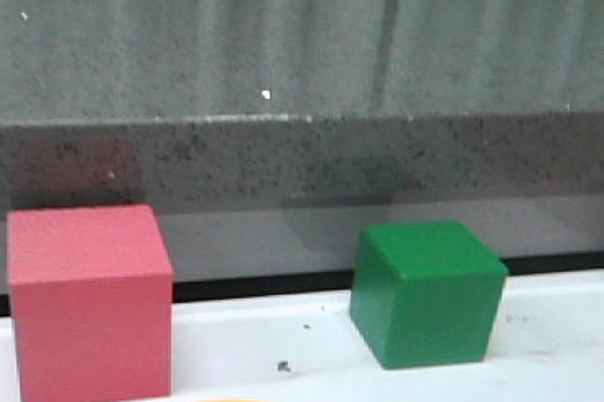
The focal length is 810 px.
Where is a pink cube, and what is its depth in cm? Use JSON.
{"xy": [89, 271], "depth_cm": 29.4}
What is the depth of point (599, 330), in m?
0.391
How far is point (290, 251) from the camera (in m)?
0.394
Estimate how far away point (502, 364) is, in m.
0.363
